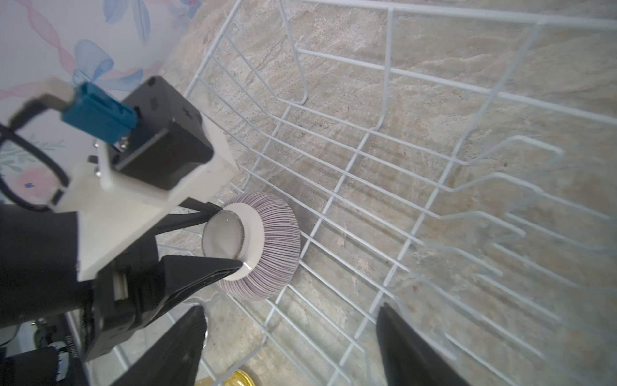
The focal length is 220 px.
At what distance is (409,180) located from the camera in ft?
0.793

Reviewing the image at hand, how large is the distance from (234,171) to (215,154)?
0.046 ft

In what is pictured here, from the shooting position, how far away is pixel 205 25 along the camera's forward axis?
1.437 feet

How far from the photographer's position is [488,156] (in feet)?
0.738

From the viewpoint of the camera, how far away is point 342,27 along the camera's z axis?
320 millimetres

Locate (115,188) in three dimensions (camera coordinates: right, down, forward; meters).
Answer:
(-0.076, -0.002, 0.080)

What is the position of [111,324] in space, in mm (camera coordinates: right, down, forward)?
(-97, 61, 100)

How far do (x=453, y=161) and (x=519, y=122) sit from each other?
65 mm

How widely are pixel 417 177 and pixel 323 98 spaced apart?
15.3cm

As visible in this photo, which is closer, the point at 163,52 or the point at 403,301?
the point at 403,301

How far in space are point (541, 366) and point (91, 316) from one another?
307mm

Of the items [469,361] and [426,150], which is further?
[426,150]

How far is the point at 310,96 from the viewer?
12.18 inches

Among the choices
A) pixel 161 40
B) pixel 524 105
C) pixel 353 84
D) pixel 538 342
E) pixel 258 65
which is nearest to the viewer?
pixel 538 342

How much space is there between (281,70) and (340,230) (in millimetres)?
247

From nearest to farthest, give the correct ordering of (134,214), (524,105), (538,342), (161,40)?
1. (134,214)
2. (538,342)
3. (524,105)
4. (161,40)

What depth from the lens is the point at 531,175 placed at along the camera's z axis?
0.211 metres

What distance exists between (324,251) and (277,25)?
0.353 meters

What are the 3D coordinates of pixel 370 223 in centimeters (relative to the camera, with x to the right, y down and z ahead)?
(6.6, 3.2, 24.3)

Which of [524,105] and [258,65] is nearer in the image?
[524,105]

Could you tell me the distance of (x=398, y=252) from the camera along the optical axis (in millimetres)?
228

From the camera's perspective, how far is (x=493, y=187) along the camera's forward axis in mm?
217

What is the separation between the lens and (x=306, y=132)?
0.296 m
